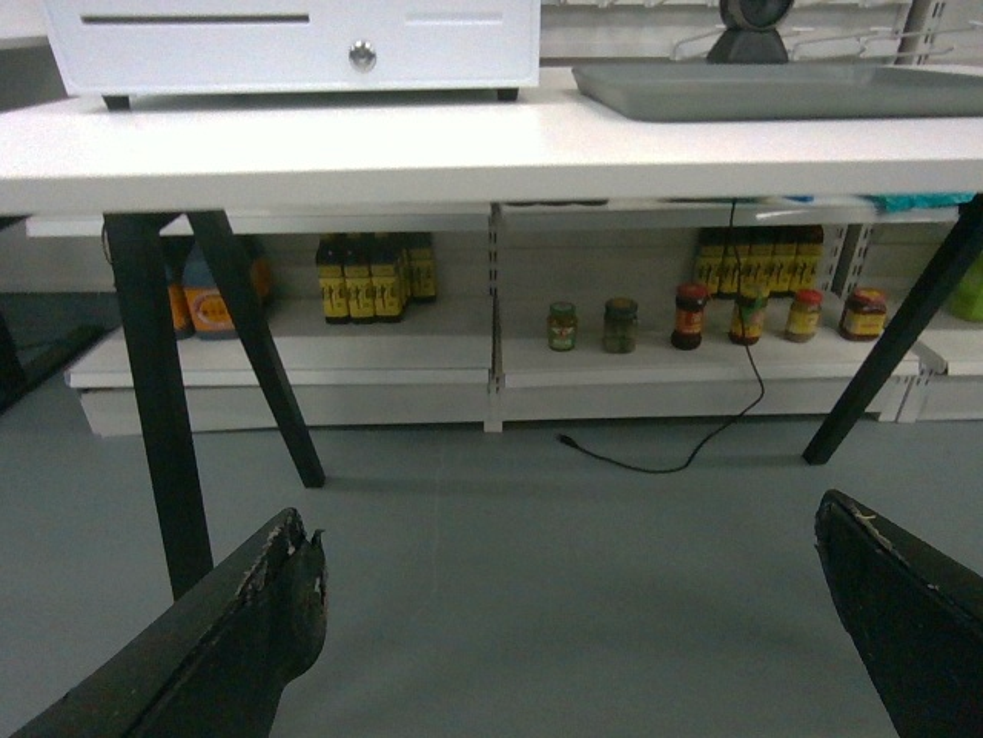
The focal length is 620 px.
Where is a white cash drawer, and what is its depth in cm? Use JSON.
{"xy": [291, 40], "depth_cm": 51.4}
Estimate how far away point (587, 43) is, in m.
1.349
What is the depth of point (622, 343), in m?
1.350
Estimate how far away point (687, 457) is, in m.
1.328
